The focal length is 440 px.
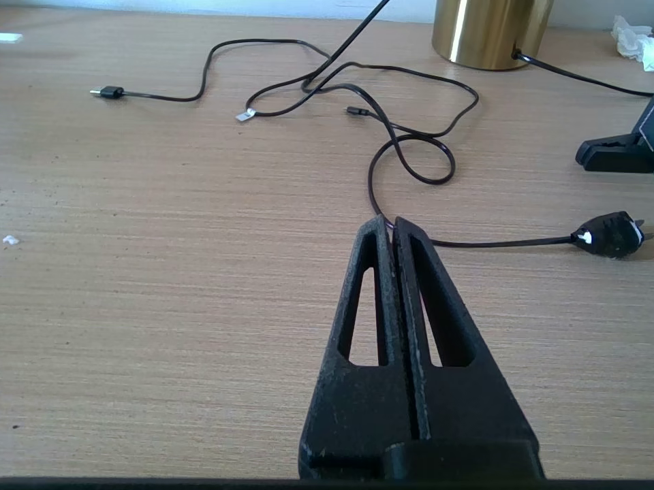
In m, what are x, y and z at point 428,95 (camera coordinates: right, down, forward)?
(0.099, -0.147, 0.430)

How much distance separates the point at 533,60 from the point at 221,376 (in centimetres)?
43.0

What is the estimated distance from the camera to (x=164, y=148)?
384mm

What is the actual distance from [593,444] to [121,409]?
0.806ft

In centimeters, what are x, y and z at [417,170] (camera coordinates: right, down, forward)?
(7.4, -6.1, 36.0)

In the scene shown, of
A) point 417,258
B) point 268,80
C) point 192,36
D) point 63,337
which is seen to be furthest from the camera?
point 192,36

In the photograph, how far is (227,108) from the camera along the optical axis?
1.382 ft

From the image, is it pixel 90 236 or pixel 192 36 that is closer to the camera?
pixel 90 236

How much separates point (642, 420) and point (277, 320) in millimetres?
208

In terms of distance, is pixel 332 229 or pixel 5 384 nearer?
pixel 5 384

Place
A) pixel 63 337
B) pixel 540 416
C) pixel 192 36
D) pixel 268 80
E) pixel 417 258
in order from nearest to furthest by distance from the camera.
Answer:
pixel 417 258, pixel 540 416, pixel 63 337, pixel 268 80, pixel 192 36

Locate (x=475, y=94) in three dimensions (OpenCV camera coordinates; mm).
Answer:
(146, -148, 426)

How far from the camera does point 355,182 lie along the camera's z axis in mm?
350

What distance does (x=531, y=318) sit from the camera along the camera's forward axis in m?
0.266

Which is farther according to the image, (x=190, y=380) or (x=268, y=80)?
(x=268, y=80)

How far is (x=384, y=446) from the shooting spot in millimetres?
67

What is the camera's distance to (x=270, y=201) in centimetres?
33.8

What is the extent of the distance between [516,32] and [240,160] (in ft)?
1.011

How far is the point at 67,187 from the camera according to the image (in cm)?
35.4

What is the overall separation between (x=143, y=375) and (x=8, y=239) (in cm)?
15.9

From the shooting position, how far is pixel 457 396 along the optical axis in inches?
2.94

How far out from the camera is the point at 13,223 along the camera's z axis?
0.330m

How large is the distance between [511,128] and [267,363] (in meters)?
0.302
